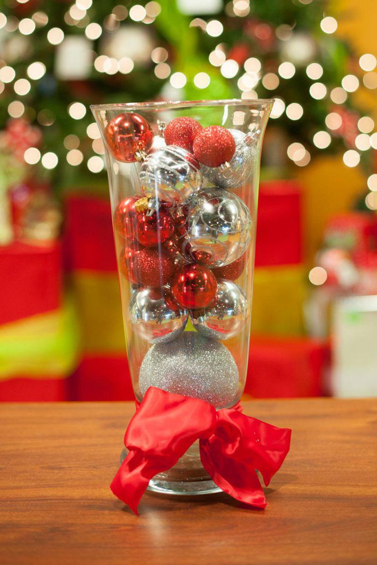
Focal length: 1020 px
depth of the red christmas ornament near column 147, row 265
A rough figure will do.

82 cm from the camera.

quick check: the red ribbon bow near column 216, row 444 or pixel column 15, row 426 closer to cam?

It looks like the red ribbon bow near column 216, row 444 is nearer.

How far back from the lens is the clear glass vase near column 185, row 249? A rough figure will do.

Estimated at 82 cm.

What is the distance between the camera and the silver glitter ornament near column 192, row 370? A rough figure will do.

Somewhere near 83 cm.

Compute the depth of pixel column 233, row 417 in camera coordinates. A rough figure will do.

82 cm or so.

